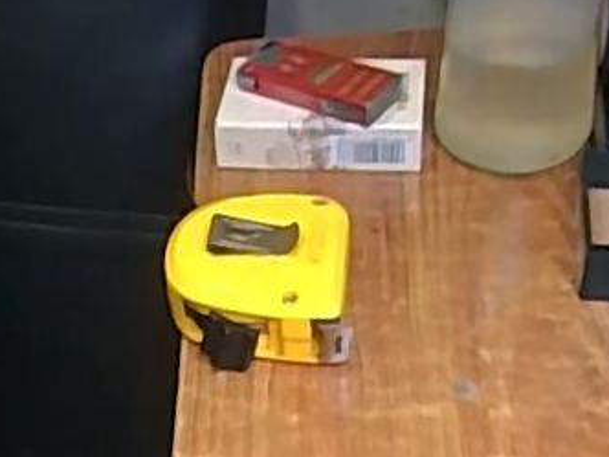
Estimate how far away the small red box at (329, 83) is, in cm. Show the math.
Opposite edges: (243, 60), (395, 103)
True size ≈ 6.9 cm
Size in pixels = √((395 − 243)² + (103 − 60)²) = 158 px
Focal length ≈ 1090 px
Depth = focal length × true size / size in pixels = 1090 × 6.9 / 158 = 47.6 cm
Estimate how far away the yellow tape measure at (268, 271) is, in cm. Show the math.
Opposite edges: (164, 281), (348, 281)
True size ≈ 6.8 cm
Size in pixels = 348 − 164 = 184 px
Depth = focal length × true size / size in pixels = 1090 × 6.8 / 184 = 40.3 cm
